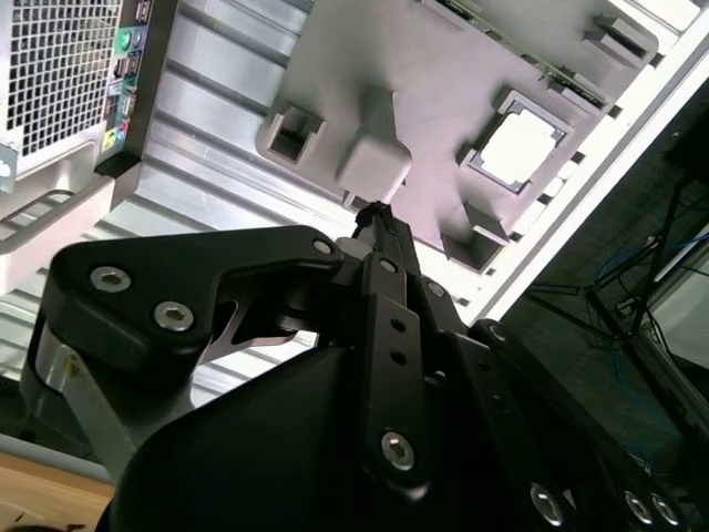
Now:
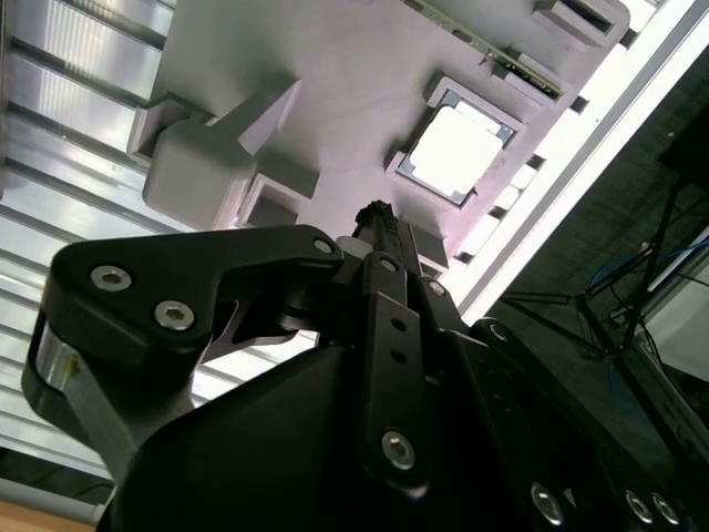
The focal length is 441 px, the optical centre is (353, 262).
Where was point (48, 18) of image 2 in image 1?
[196, 43]
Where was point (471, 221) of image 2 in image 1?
[524, 205]
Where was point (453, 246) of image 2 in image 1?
[507, 226]
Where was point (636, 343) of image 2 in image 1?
[642, 332]
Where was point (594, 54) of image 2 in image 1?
[629, 73]
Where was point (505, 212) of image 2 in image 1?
[551, 199]
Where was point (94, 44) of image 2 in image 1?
[231, 64]
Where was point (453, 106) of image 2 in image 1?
[518, 113]
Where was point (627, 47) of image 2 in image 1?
[655, 66]
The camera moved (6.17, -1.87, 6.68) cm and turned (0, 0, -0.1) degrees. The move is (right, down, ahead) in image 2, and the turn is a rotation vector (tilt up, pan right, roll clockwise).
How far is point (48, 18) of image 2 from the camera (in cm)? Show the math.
Same point in image 1: (196, 43)
Lens distortion: small
Corrected for the turn = (196, 43) rotated by (0, 0, 0.1) degrees = (196, 43)
Shift in x = 196 - 48 = 148 px
Pixels from centre = 196 - 353 = -157 px
Depth = (focal length · move right - pixels from centre · move ahead) / shift = (441 · 6.17 - (-157) · 6.68) / 148 = (2720.97 - (-1048.76)) / 148 = 3769.73 / 148 = 25.5 cm
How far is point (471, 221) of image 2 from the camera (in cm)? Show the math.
Same point in image 1: (524, 205)
Lens distortion: small
Corrected for the turn = (524, 205) rotated by (0, 0, 0.1) degrees = (524, 205)
Shift in x = 524 - 471 = 53 px
Pixels from centre = 524 - 353 = 171 px
Depth = (focal length · move right - pixels from centre · move ahead) / shift = (441 · 6.17 - 171 · 6.68) / 53 = (2720.97 - 1142.28) / 53 = 1578.69 / 53 = 29.8 cm
